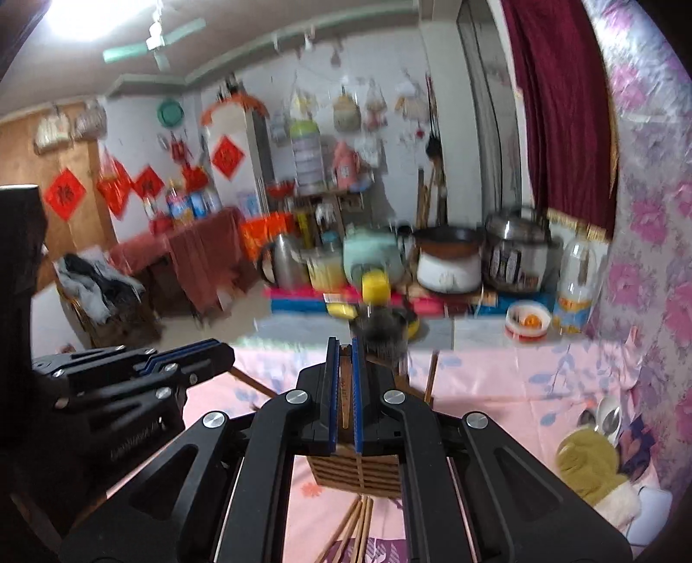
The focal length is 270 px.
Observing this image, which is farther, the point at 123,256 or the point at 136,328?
the point at 136,328

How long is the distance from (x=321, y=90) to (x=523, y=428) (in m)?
2.621

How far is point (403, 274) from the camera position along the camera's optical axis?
927 mm

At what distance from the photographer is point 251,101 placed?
195.7 centimetres

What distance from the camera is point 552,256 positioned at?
26.71 inches

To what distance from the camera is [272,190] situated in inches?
78.75

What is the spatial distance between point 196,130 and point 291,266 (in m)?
2.568

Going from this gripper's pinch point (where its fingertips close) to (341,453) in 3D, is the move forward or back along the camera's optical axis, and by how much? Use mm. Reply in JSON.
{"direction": "forward", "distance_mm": 123}

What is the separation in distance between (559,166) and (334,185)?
5.716ft

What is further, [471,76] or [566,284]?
[471,76]

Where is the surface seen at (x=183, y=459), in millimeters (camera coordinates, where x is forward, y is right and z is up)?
(50, -45, -50)

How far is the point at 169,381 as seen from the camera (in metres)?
0.092

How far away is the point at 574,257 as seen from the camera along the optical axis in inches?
18.66

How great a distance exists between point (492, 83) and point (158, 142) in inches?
124.61

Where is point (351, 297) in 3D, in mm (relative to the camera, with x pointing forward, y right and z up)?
(936, 17, -70)

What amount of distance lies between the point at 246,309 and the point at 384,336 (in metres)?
1.877

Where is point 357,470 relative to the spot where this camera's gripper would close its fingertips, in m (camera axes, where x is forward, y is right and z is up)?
(0.128, 0.012, -0.193)

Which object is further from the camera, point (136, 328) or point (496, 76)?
point (136, 328)

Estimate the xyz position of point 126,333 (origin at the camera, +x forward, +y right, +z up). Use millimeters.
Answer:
(1657, -1882, -477)

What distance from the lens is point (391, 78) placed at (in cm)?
179.0

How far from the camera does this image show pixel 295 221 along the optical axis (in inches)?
83.49

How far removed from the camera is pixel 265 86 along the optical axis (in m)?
2.064

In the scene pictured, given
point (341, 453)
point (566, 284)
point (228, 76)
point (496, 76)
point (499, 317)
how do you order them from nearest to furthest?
point (341, 453) → point (566, 284) → point (499, 317) → point (496, 76) → point (228, 76)

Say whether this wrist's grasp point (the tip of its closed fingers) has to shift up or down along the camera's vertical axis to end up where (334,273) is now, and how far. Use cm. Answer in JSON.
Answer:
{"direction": "up", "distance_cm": 5.1}

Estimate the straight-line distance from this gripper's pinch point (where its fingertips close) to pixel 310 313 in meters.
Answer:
0.784

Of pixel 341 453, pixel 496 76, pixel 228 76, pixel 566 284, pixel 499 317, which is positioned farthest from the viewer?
pixel 228 76

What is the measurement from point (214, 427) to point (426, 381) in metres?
0.483
